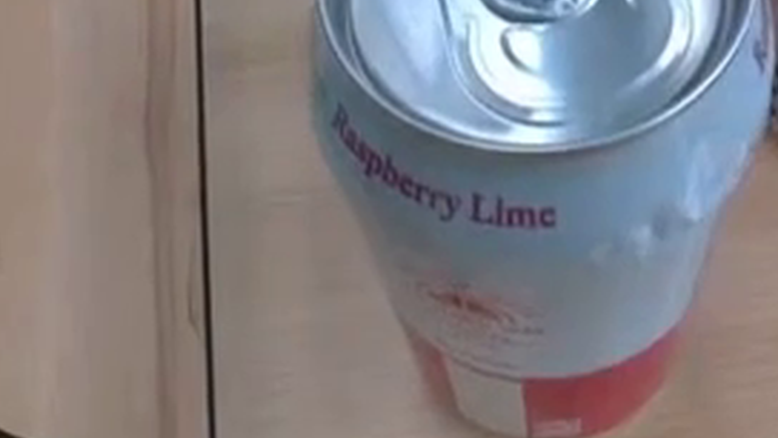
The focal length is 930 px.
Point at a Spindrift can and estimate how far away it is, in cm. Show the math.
Pixel: (547, 35)
Endpoints: (321, 143), (753, 143)
Span in pixels = 753 - 321 = 432 px
True span: about 5.5 cm
Depth = focal length * true span / span in pixels = 930 * 5.5 / 432 = 11.8 cm
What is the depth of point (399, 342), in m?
0.231
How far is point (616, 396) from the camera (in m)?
0.185
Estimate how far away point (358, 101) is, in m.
0.110
